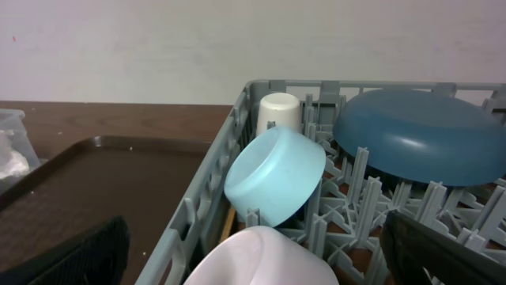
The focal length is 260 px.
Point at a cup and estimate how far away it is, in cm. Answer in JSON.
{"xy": [280, 113], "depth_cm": 34.4}
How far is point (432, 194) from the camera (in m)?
0.233
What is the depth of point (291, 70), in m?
0.564
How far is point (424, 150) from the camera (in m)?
0.264
